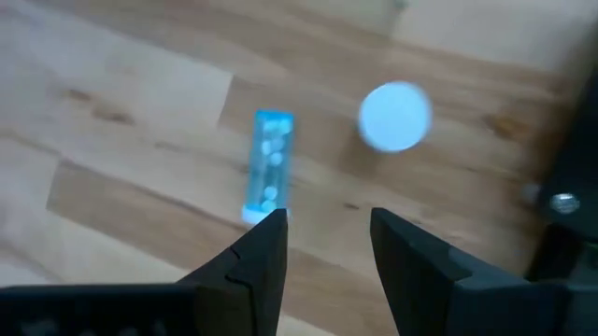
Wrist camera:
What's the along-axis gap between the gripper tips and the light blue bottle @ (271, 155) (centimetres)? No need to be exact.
8 cm
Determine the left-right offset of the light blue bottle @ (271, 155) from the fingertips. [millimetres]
left 31 mm
